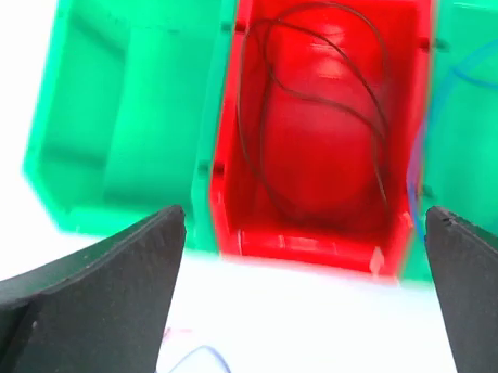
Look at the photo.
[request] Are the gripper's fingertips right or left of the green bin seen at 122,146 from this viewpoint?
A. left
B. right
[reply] B.
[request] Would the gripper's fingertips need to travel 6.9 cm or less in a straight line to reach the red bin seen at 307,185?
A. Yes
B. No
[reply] B.
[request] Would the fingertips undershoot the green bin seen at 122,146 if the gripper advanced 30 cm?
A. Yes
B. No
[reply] B.
